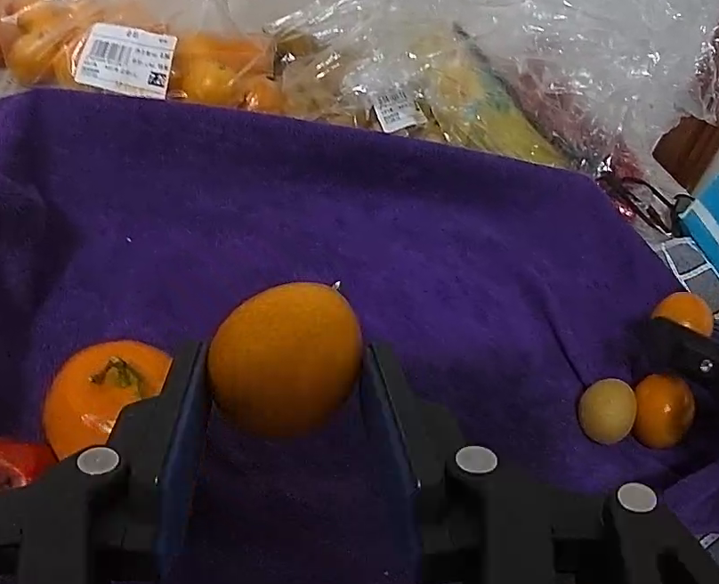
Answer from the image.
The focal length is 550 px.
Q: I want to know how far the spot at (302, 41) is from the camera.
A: Estimated at 307 mm.
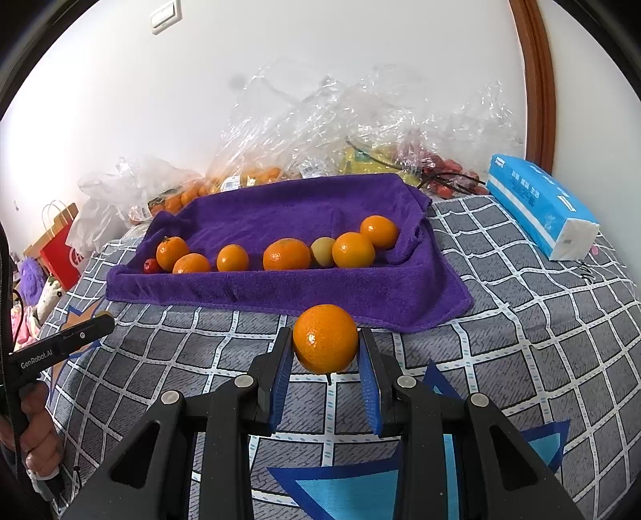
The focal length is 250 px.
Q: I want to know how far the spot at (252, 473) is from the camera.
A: Estimated at 95 mm.
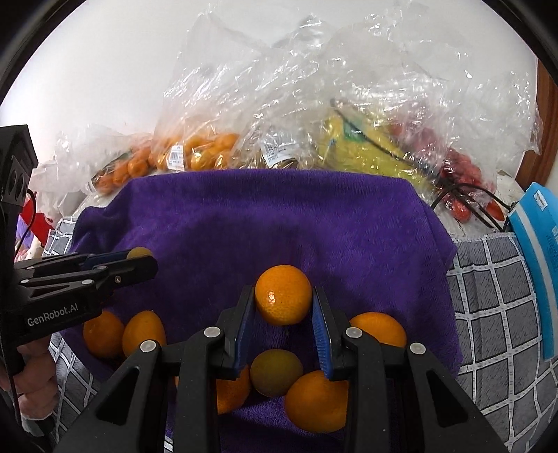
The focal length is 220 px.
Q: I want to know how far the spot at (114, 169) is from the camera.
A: Estimated at 291 mm.
